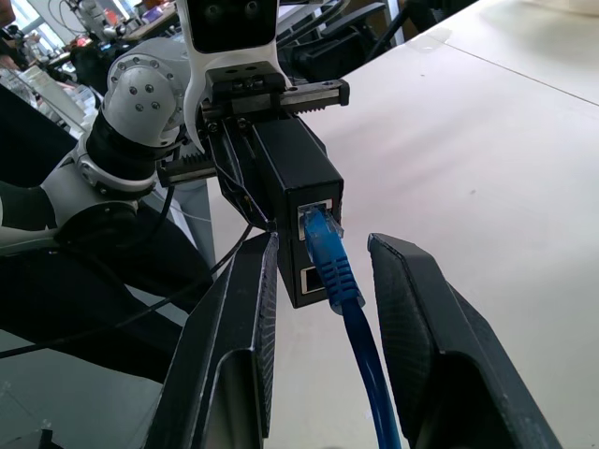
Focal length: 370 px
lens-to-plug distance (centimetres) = 10.7
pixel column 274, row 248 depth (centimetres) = 8.9
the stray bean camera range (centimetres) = not found
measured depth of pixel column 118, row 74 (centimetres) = 22.9
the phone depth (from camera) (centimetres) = not in frame
